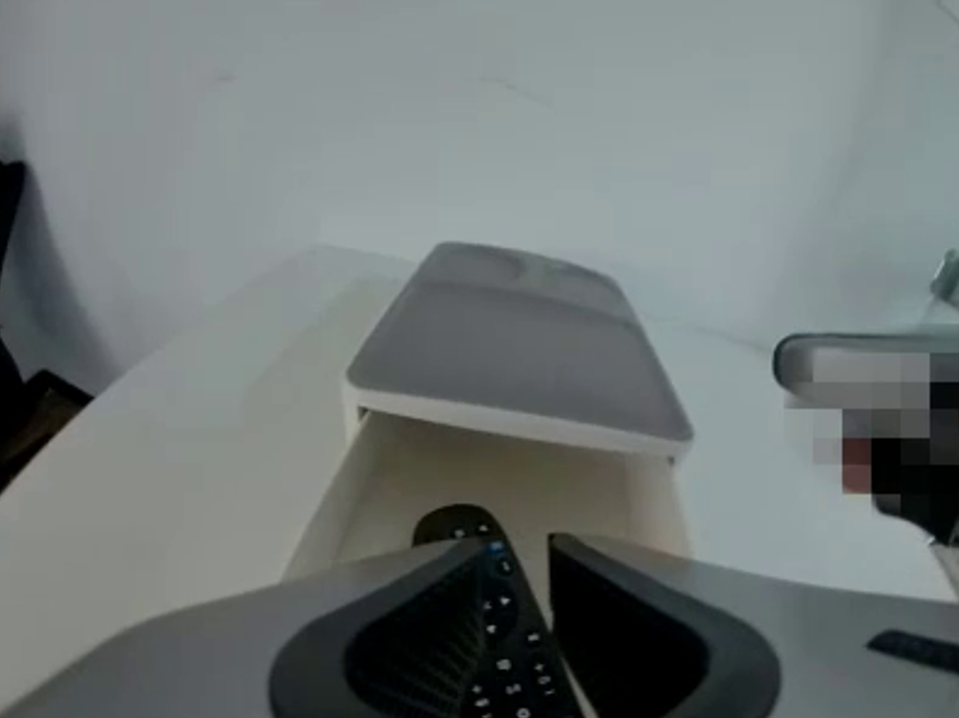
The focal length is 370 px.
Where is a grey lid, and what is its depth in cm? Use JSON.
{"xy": [517, 354], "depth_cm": 22.3}
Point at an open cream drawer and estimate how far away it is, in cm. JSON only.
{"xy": [376, 505], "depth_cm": 21.1}
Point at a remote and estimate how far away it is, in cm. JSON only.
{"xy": [522, 680], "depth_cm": 11.7}
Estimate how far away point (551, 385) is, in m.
0.203
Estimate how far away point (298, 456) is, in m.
0.229
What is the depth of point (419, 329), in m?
0.225
